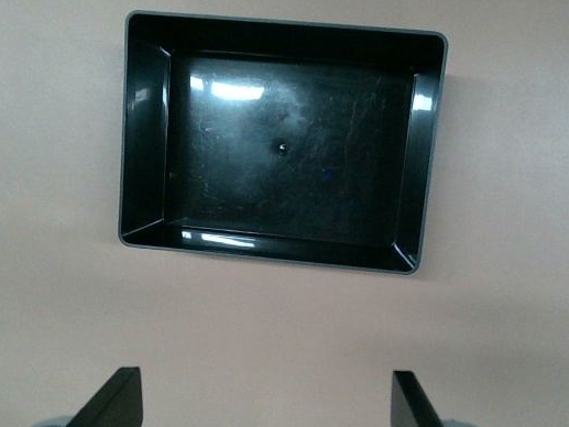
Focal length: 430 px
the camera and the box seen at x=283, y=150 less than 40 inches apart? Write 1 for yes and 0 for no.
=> 1
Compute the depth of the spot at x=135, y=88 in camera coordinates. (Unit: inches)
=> 18.6 inches.
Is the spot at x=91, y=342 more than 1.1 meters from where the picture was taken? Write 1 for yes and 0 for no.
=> 0
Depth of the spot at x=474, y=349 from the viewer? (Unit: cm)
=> The camera is 53.5 centimeters from the spot at x=474, y=349.
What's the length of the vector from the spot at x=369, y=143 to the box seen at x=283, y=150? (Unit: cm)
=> Roughly 10.7 centimeters.
